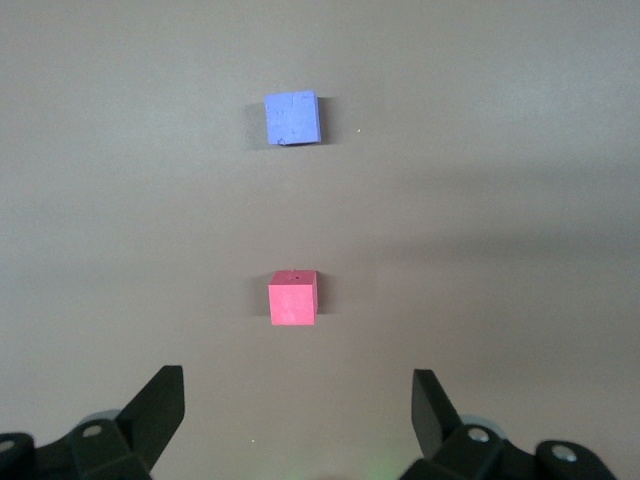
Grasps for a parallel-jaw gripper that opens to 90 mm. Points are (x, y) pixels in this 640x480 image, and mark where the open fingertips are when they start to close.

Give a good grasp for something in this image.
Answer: [[263, 123], [327, 116]]

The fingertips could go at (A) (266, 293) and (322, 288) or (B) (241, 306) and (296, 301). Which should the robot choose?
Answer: A

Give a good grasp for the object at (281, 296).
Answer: [[267, 279], [320, 313]]

